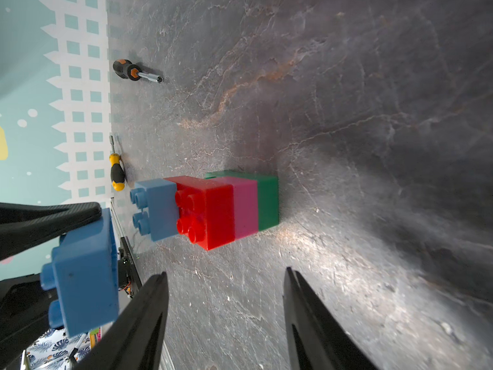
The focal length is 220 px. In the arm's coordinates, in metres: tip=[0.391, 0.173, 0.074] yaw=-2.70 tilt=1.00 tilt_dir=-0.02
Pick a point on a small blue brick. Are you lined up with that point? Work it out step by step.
Small blue brick: pixel (153, 194)
Spot straight below the gripper: (309, 252)
Gap right in the picture ≈ -0.058 m
Gap up in the picture ≈ 0.033 m
Picture right, in the arm's axes = (cos(yaw), sin(yaw)) = (cos(-2.70), sin(-2.70)) = (-0.904, -0.427)
Picture up, in the arm's axes = (-sin(yaw), cos(yaw)) = (0.427, -0.904)
Move = gap right · picture right + gap up · picture up = -0.058 · (-0.904, -0.427) + 0.033 · (0.427, -0.904) = (0.067, -0.005) m
Target = tip + move = (0.391, 0.173) + (0.067, -0.005) = (0.458, 0.168) m
Distance to move = √(0.067² + (-0.005)²) = 0.067 m
Lined up (within 0.02 m)? 0.067 ≥ 0.02, so no
